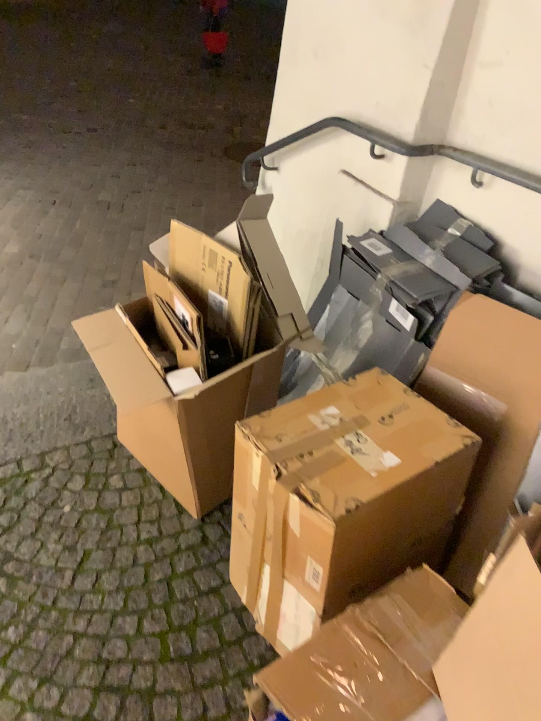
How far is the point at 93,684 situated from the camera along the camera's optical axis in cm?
128

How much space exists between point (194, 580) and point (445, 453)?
2.37 ft

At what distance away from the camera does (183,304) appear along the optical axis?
1674 mm

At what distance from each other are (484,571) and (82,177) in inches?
186

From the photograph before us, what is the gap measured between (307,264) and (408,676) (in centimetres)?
164

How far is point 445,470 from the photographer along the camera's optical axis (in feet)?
3.94

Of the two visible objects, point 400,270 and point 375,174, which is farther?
point 375,174

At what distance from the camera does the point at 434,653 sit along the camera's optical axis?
1031mm

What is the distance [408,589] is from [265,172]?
6.08ft

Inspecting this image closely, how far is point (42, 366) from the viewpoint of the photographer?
2.63 meters

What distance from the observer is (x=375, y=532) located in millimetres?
1133

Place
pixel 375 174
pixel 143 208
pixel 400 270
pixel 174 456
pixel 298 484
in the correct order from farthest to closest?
pixel 143 208, pixel 375 174, pixel 400 270, pixel 174 456, pixel 298 484

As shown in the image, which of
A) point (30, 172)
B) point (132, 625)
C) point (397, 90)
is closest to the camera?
point (132, 625)

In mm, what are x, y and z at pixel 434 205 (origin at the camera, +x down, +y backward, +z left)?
(-451, -1844, -504)

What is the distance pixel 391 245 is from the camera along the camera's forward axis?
183 cm

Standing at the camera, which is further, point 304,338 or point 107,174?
point 107,174

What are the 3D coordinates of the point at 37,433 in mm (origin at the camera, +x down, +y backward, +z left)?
(263, -1952, 755)

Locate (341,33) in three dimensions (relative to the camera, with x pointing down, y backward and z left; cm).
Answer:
(-107, -203, -24)

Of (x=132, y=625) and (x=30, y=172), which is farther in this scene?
(x=30, y=172)

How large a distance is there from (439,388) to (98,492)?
3.28ft

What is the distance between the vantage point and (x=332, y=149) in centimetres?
215

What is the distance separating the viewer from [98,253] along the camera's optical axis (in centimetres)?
391

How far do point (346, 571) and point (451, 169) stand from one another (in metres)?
1.26
